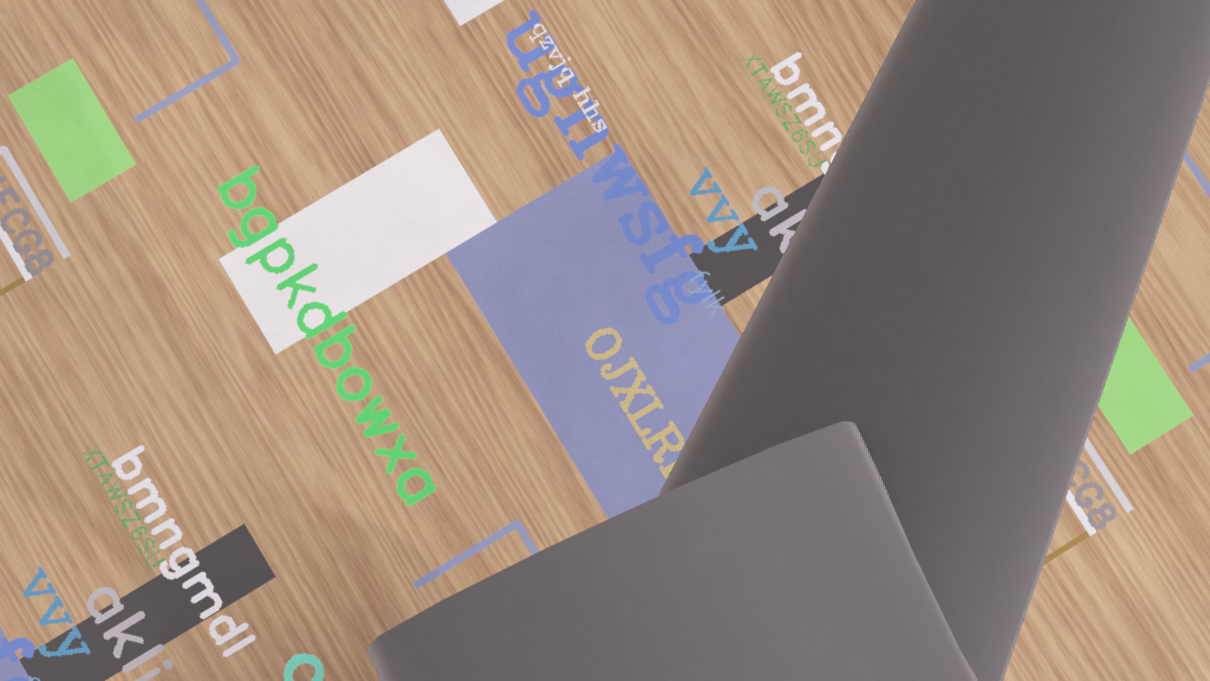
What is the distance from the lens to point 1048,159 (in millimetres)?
292

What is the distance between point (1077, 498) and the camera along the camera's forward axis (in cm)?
59.4

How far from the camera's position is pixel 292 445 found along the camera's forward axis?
59.5 cm

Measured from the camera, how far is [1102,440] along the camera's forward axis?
597mm

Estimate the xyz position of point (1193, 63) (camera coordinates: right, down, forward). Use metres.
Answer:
(0.085, -0.040, 0.326)

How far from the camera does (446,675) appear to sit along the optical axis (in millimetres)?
229

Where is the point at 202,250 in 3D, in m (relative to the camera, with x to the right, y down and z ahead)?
(-0.107, -0.024, 0.603)

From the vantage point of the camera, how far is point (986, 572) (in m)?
0.252

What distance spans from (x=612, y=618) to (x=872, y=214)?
0.276 ft

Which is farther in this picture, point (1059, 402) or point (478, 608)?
point (1059, 402)

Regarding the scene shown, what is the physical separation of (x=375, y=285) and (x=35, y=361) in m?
0.092

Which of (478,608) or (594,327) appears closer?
(478,608)

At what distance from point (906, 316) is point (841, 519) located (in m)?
0.044

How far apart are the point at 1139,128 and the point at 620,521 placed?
0.393ft

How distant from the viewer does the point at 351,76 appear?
0.610 meters

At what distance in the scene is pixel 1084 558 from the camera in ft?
1.942

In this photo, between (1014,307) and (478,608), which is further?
(1014,307)

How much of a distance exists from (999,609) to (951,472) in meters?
0.016

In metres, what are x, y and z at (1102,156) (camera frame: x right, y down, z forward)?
(0.066, -0.024, 0.298)

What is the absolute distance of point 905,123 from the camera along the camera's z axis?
0.984ft

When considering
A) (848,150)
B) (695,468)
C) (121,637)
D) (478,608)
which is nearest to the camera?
(478,608)

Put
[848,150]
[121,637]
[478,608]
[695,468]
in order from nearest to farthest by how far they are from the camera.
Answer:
[478,608] → [695,468] → [848,150] → [121,637]

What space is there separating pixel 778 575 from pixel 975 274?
6.6 cm
